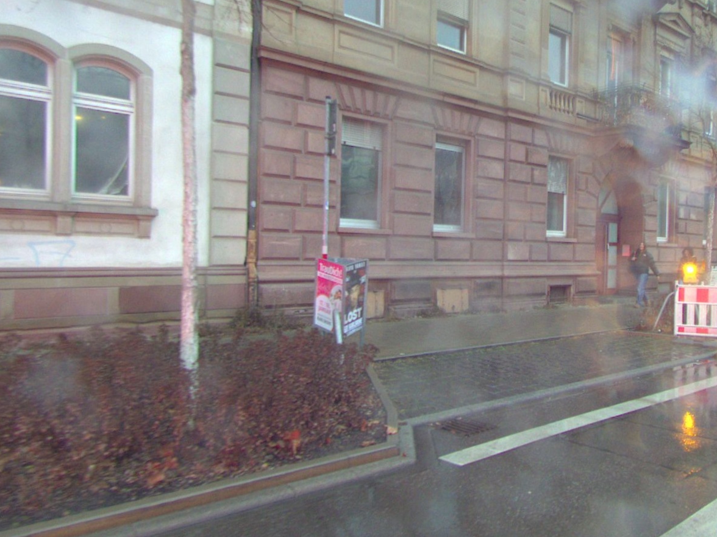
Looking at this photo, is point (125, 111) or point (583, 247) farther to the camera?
point (583, 247)

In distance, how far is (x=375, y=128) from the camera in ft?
37.2

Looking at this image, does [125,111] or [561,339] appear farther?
[561,339]

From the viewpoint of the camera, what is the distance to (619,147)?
49.7ft

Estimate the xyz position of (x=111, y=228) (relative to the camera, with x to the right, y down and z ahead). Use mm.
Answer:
(-3393, -543, 8644)

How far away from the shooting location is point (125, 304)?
28.5 ft

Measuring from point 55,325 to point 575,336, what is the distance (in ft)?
26.3

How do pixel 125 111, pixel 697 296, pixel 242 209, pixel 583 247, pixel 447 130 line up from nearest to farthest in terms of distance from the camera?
pixel 125 111 → pixel 242 209 → pixel 697 296 → pixel 447 130 → pixel 583 247

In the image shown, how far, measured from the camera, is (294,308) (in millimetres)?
10192

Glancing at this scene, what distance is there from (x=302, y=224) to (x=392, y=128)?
2701mm

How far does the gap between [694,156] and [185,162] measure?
1590cm

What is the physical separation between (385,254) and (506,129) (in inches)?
170

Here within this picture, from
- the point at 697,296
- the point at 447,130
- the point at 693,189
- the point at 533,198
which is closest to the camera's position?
the point at 697,296

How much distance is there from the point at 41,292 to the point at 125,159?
2090mm

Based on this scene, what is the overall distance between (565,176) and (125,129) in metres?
10.4

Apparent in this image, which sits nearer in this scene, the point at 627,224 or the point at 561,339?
the point at 561,339

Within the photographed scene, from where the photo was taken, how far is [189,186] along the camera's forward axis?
364 inches

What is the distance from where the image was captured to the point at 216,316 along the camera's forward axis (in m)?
9.46

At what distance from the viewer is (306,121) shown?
1018 centimetres

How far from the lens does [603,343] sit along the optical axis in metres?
9.85

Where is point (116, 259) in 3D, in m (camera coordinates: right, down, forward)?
(-3.35, -0.12, 8.70)

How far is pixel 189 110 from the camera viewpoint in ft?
30.2

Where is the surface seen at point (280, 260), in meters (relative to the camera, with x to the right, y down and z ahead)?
(-1.26, -0.13, 10.03)
